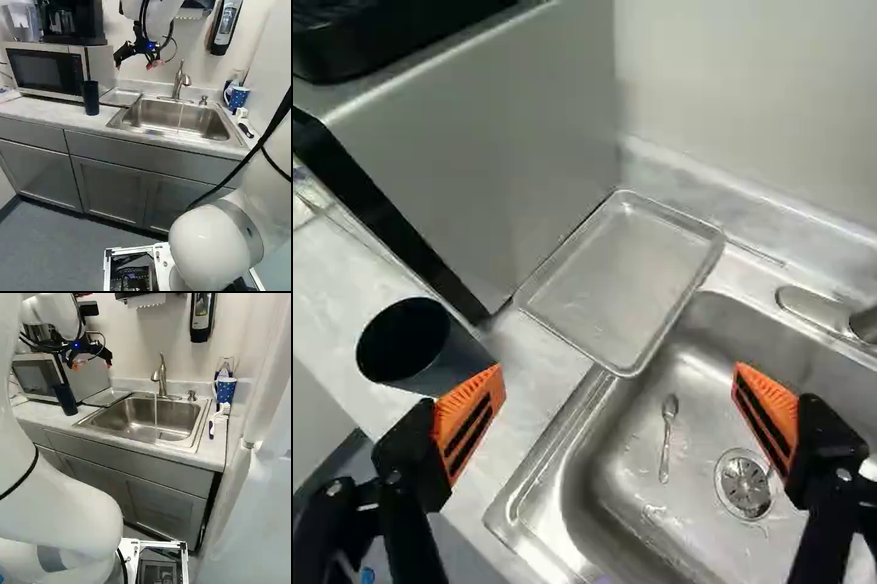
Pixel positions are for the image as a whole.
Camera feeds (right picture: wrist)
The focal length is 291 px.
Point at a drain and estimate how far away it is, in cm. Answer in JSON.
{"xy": [744, 484], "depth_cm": 54.1}
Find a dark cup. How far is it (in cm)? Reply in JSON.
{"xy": [417, 347], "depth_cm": 34.6}
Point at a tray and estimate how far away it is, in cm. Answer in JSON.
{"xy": [626, 275], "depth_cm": 50.5}
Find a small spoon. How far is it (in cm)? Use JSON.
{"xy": [668, 430], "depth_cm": 58.0}
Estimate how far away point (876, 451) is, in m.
0.51
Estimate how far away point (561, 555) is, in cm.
33.3
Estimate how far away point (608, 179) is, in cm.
53.4
